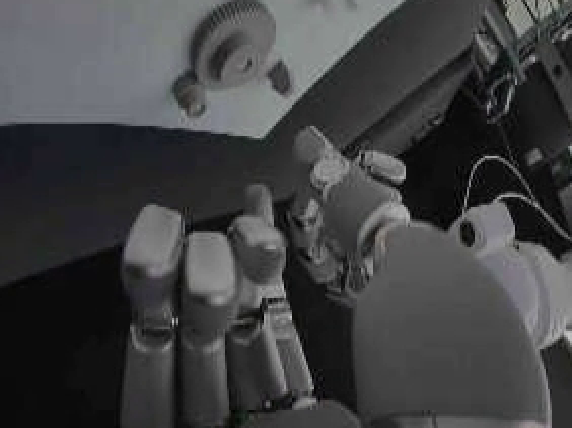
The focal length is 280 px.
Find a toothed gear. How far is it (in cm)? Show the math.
Pixel: (232, 49)
Endpoints: (233, 1), (233, 86)
Span in pixels = 86 - 1 = 85 px
Physical span: about 4.5 cm
Distance from the camera = focal length * physical span / span in pixels = 280 * 4.5 / 85 = 14.8 cm
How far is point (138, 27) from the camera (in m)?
0.11
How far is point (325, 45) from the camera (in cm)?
23.8
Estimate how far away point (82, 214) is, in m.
0.20
